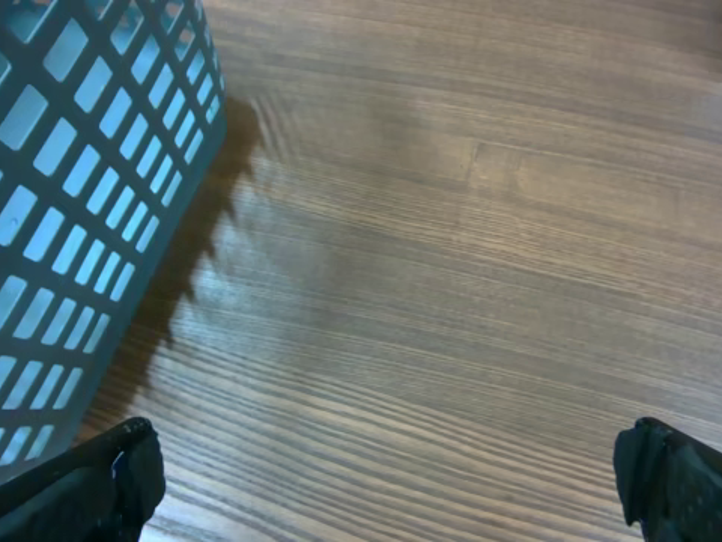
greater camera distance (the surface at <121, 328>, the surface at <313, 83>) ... surface at <313, 83>
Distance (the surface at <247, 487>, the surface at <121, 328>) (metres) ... 0.14
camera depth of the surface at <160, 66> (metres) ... 0.29
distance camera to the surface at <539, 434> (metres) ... 0.33
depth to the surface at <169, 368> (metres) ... 0.36
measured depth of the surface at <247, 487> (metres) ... 0.33
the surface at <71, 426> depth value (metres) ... 0.34
